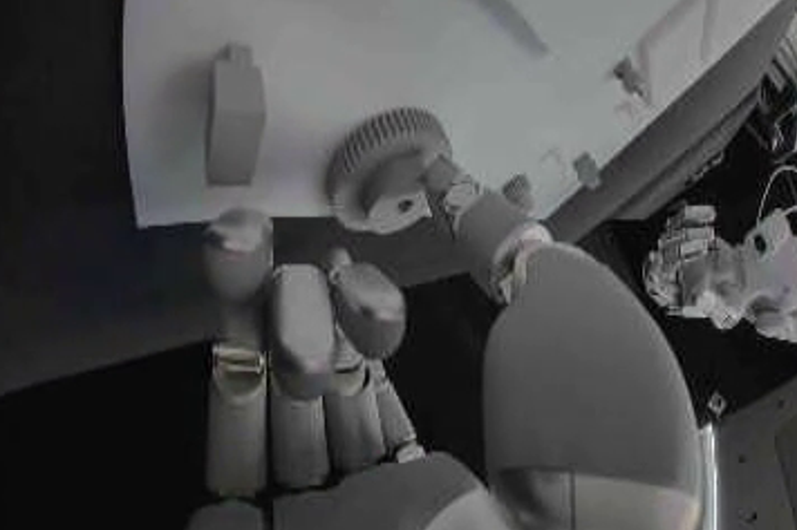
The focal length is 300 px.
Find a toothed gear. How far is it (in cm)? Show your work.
Location: (372, 182)
Endpoints: (360, 228), (410, 109)
Apparent size = sqrt((410 - 360)**2 + (228 - 109)**2) = 129 px
Actual size ~ 5.1 cm
Depth = focal length * actual size / apparent size = 300 * 5.1 / 129 = 11.9 cm
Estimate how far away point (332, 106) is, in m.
0.10
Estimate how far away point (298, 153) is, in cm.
10.6
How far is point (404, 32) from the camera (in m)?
0.09
